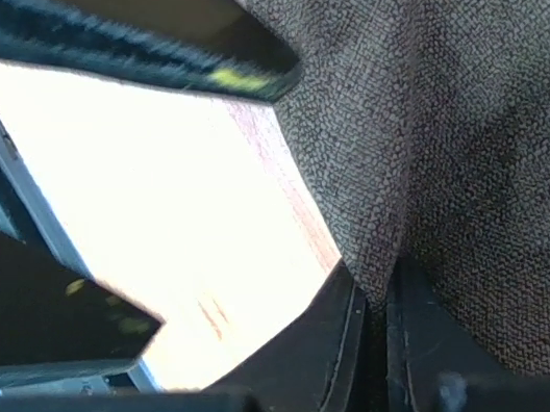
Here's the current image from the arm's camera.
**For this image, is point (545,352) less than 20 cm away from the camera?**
Yes.

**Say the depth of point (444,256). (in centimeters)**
Approximately 13.4 cm.

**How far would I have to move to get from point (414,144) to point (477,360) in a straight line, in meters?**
Somewhere around 0.054 m.

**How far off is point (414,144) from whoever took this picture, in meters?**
0.129 m from the camera.

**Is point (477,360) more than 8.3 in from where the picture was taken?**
No.

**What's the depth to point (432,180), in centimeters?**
Depth: 13.1 cm.

